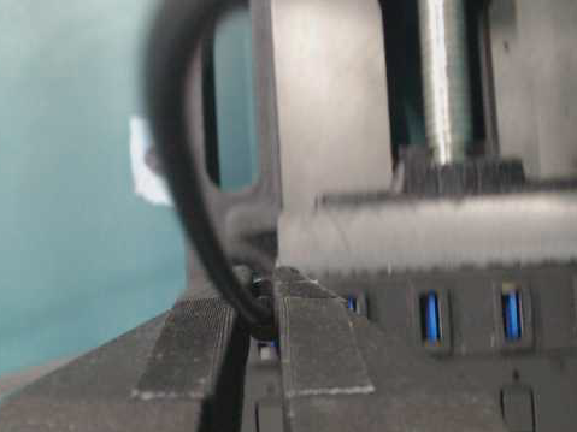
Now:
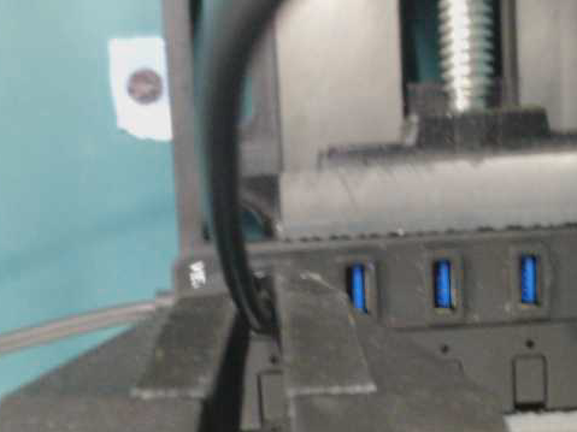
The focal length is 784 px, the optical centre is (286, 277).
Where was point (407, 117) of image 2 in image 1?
[395, 170]
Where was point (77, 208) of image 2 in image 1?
[94, 268]
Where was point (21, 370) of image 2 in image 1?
hidden
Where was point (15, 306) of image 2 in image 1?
[31, 360]
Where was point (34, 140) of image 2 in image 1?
[58, 205]
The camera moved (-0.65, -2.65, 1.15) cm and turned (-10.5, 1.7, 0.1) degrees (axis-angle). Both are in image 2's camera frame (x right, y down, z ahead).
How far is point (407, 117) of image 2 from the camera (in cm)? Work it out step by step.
Same point in image 1: (395, 170)
Lens distortion: small
With the camera's turn undone = (395, 170) rotated by (10.5, -1.7, -0.1) degrees = (375, 19)
Disparity in y = 19 - 117 = -98 px
Pixels from centre = 19 - 277 = -258 px
Depth = (focal length * move down - pixels from centre * move ahead) / disparity = (784 * (-2.65) - (-258) * 1.15) / (-98) = (-2077.6 - (-296.7)) / (-98) = -1780.9 / (-98) = 18.2 cm
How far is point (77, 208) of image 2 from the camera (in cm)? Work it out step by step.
Same point in image 1: (94, 268)
Lens distortion: small
With the camera's turn undone = (94, 268) rotated by (10.5, -1.7, -0.1) degrees = (65, 122)
Disparity in y = 122 - 208 = -86 px
Pixels from centre = 122 - 277 = -155 px
Depth = (focal length * move down - pixels from centre * move ahead) / disparity = (784 * (-2.65) - (-155) * 1.15) / (-86) = (-2077.6 - (-178.25)) / (-86) = -1899.35 / (-86) = 22.1 cm
